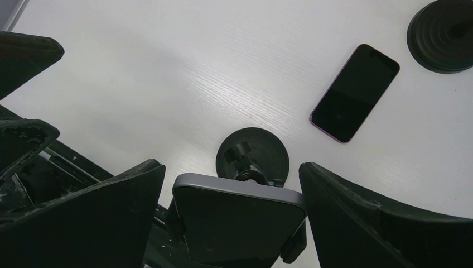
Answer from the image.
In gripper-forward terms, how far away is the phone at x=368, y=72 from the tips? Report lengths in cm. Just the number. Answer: 22.1
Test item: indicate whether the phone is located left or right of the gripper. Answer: right
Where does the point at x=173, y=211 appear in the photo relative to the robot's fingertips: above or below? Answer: below
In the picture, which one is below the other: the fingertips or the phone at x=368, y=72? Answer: the fingertips
